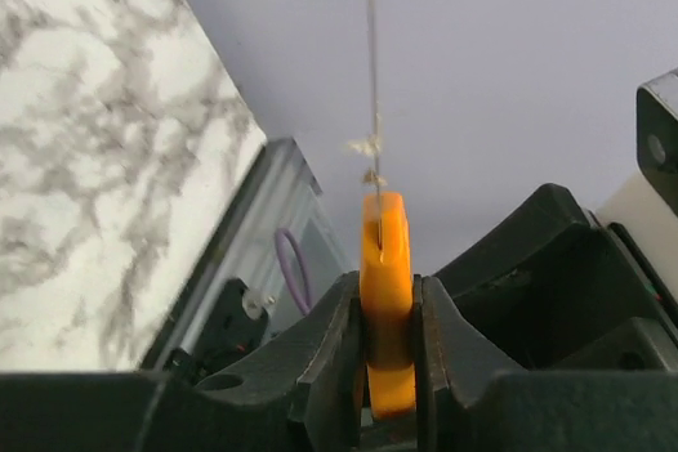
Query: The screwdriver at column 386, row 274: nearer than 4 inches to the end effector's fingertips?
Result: Yep.
